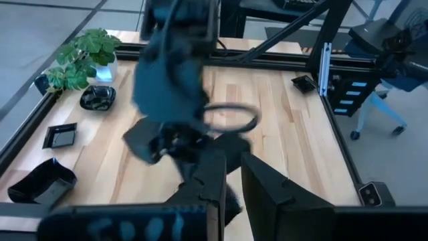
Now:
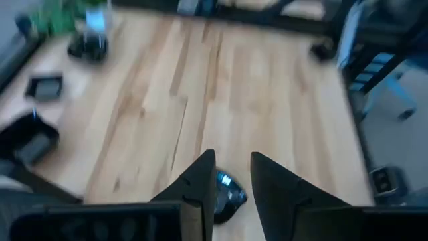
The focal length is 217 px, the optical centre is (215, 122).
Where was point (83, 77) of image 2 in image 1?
[94, 123]
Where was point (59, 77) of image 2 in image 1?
[74, 126]
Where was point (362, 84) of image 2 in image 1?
[345, 109]
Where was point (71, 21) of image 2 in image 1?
[84, 78]
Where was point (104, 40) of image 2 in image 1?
[112, 90]
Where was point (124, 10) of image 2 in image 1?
[127, 61]
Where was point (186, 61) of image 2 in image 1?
hidden
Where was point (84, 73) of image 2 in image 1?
[95, 121]
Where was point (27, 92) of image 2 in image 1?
[46, 141]
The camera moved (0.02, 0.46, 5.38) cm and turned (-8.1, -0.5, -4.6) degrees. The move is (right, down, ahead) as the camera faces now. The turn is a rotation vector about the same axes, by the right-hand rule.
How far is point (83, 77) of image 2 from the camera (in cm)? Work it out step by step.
In image 1: (94, 123)
Lens distortion: small
Without the rotation = (94, 123) rotated by (8.1, 0.5, 4.6) degrees = (97, 82)
Parallax in x = 97 − 83 = 14 px
Pixels from centre = 97 − 215 = -118 px
Depth = (focal length × move right − pixels from centre × move ahead) ÷ parallax = (217 × 0.02 − (-118) × 5.38) ÷ 14 = (4.34 − (-634.84)) ÷ 14 = 639.18 ÷ 14 = 45.7 cm
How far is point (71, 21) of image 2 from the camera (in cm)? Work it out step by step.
In image 1: (84, 78)
Lens distortion: small
Without the rotation = (84, 78) rotated by (8.1, 0.5, 4.6) degrees = (86, 34)
Parallax in x = 86 − 71 = 15 px
Pixels from centre = 86 − 215 = -129 px
Depth = (focal length × move right − pixels from centre × move ahead) ÷ parallax = (217 × 0.02 − (-129) × 5.38) ÷ 15 = (4.34 − (-694.02)) ÷ 15 = 698.36 ÷ 15 = 46.6 cm
